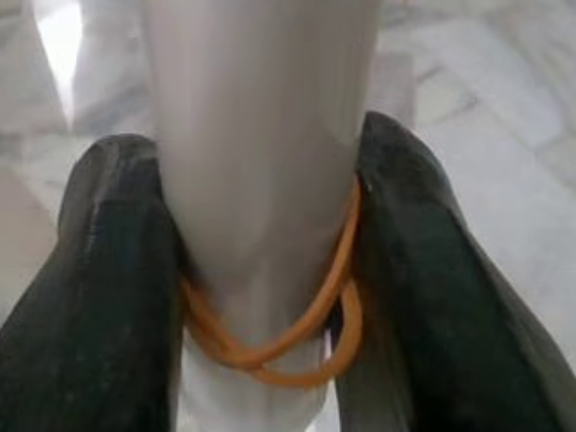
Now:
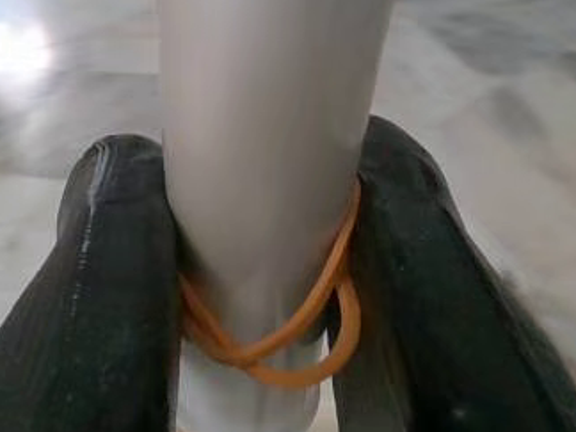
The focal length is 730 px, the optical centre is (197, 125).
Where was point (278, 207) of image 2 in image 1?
moved
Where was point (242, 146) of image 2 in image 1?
moved
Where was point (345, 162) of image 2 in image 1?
on the gripper
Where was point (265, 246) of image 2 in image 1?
moved
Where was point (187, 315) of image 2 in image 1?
on the gripper
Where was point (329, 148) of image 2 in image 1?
on the gripper
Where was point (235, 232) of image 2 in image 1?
moved
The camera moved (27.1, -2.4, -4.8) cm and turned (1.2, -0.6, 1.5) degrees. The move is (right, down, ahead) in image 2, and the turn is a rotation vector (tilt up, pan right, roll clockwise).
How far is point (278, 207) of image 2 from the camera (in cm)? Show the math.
In image 1: it moved, so can't triangulate
Depth ≈ 7.1 cm
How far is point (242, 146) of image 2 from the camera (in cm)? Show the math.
In image 1: it moved, so can't triangulate
Depth ≈ 6.7 cm
